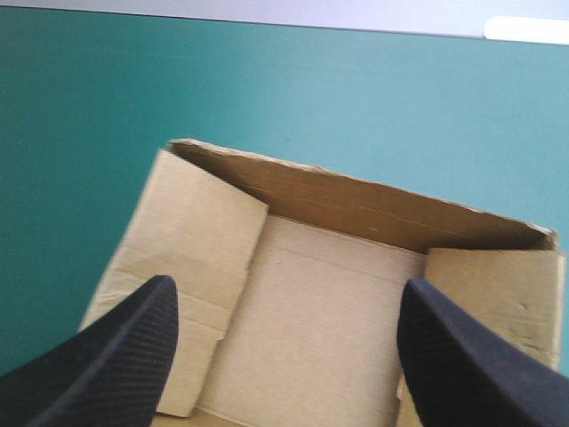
pixel <73, 223> depth from viewpoint: 44.4 centimeters.
estimated depth of the tray floor at <312, 302>: 37.6 centimeters.
camera range to pixel <402, 28>: 48.5 centimeters.
camera distance pixel <555, 91> minus pixel <237, 402>: 8.7 centimeters.
pixel <231, 374> distance from lens: 36.2 centimeters.
distance from camera to pixel <269, 279>: 38.6 centimeters.
range to pixel <12, 366>: 39.6 centimeters.
